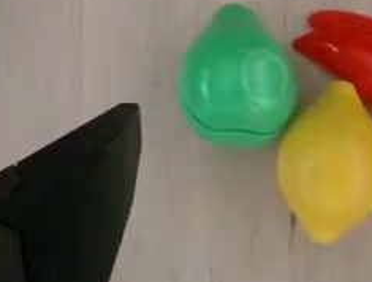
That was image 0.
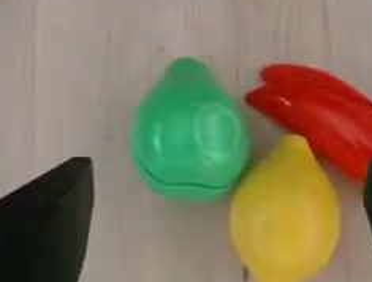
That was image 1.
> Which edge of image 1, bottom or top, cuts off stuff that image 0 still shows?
Bottom.
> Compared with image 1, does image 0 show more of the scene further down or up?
Down.
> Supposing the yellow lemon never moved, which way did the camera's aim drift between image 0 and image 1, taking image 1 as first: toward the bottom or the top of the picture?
The bottom.
